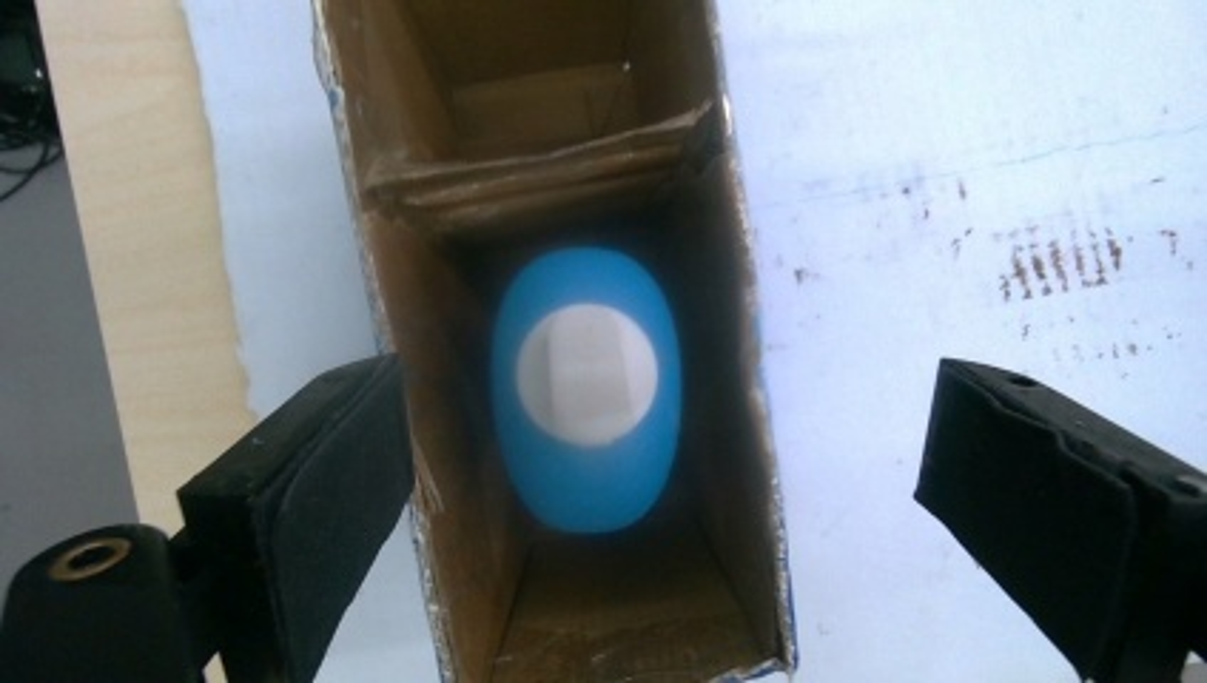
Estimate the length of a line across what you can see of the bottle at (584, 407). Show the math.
Physical span ≈ 7.9 cm
Edge pixels: (584, 249), (584, 530)
Apparent span = 530 - 249 = 281 px
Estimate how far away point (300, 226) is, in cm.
33.7
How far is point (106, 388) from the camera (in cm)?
99.6
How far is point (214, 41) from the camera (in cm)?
33.6
